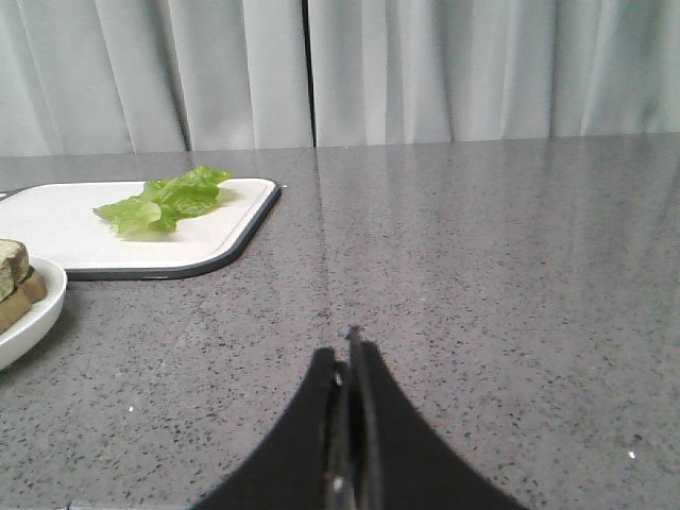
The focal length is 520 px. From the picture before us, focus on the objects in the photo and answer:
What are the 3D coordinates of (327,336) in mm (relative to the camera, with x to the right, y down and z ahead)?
(-5, 55, 306)

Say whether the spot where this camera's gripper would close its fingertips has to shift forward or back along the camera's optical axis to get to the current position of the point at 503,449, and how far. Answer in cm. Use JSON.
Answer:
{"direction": "forward", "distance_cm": 10.4}

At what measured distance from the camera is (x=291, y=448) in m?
0.07

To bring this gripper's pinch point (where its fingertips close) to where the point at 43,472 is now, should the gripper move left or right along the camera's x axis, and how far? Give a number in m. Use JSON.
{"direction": "left", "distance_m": 0.128}

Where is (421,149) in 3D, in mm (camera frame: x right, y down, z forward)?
(117, -129, 722)

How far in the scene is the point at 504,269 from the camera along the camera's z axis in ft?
1.23

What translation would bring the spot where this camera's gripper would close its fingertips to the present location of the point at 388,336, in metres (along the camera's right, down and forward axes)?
(0.027, 0.022, 0.186)

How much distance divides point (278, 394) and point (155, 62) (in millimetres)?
629

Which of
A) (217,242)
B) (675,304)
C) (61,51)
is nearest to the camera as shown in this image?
(675,304)

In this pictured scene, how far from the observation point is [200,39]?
73.0 centimetres

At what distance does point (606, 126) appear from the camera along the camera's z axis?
72.7cm

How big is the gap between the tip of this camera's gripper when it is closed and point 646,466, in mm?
161

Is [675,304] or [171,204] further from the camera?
[171,204]

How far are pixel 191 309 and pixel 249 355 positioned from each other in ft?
0.23

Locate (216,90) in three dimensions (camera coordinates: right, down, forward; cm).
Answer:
(-17.4, -22.0, 76.1)

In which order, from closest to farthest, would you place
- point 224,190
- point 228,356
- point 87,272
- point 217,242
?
point 228,356, point 87,272, point 217,242, point 224,190

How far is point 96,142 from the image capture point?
803mm

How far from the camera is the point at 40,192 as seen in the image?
1.978 ft

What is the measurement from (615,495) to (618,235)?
268 mm

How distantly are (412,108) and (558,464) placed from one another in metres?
0.59

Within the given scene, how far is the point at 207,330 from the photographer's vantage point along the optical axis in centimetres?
32.0

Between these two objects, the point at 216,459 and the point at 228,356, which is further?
the point at 228,356

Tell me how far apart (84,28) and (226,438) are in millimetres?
700

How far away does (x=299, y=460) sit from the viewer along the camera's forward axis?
7.2cm

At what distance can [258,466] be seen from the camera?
0.07m

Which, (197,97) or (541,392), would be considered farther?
(197,97)

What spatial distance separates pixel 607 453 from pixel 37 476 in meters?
0.24
